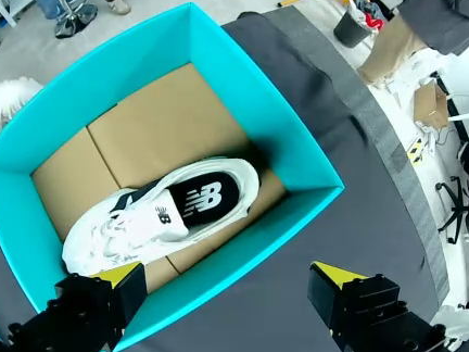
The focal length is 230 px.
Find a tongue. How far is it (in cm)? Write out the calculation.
Position in the image: (157, 220)
Opposite edges: (143, 203), (161, 241)
Apparent span = sqrt((161 - 143)^2 + (241 - 203)^2) = 42 px
Real span: about 4.4 cm
Distance from the camera = focal length * real span / apparent span = 230 * 4.4 / 42 = 24.1 cm
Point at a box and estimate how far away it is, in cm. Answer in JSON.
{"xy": [92, 138], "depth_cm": 31.7}
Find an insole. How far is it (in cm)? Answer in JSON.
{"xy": [205, 197], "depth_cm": 29.1}
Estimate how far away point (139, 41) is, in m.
0.23
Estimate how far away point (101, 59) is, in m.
0.22
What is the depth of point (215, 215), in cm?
29.1
